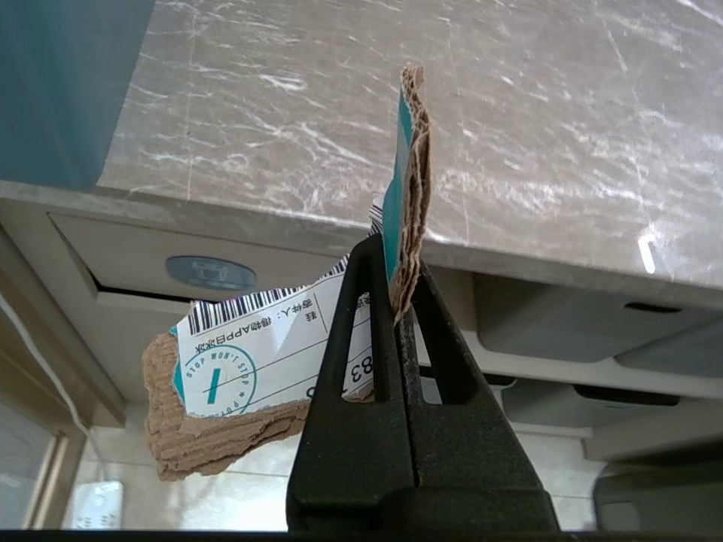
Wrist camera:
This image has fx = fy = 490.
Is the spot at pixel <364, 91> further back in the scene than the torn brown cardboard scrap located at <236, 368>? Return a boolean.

True

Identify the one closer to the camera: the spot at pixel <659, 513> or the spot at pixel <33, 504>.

The spot at pixel <33, 504>.

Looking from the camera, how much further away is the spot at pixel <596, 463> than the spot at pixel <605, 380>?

Around 399 mm.

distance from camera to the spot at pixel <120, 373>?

Around 865 mm.

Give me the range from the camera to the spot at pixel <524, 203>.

Around 433 mm.

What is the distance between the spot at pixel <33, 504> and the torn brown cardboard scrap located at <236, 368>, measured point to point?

Around 1008 mm.

